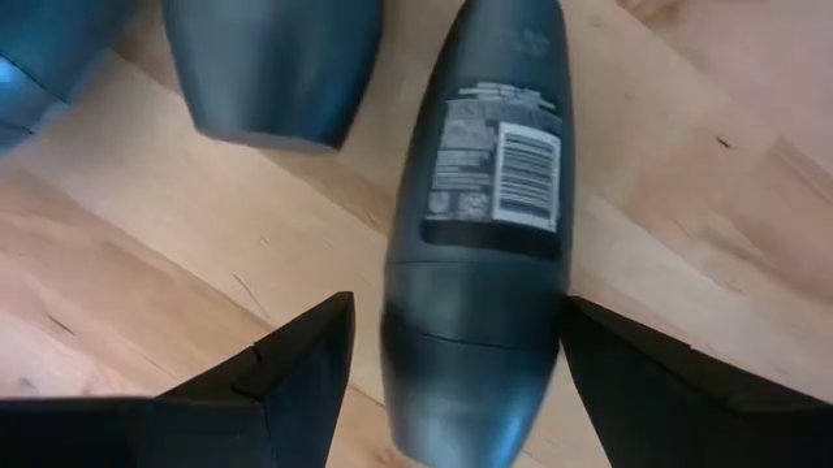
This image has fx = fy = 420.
In the gripper's own frame, the grey Dove tube @ (482,235)'s up/down displacement from the approach line is 2.5cm up.
The dark grey oval tube @ (276,56) sits 7.2cm from the gripper's fingertips.
The left/right gap between the gripper fingers and the grey Dove tube @ (482,235) measures 0.3cm right.
